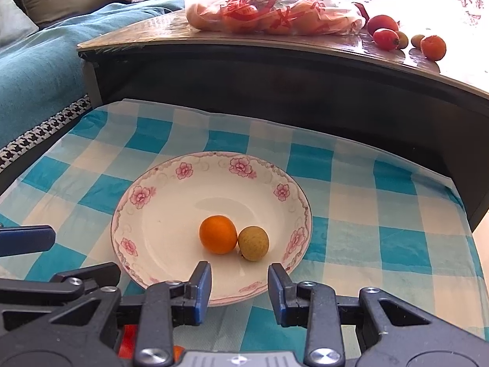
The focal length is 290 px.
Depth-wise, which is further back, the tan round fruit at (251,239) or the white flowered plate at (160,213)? The white flowered plate.
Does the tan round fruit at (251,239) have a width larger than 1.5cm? Yes.
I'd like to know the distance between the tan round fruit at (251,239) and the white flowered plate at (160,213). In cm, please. 10.4cm.
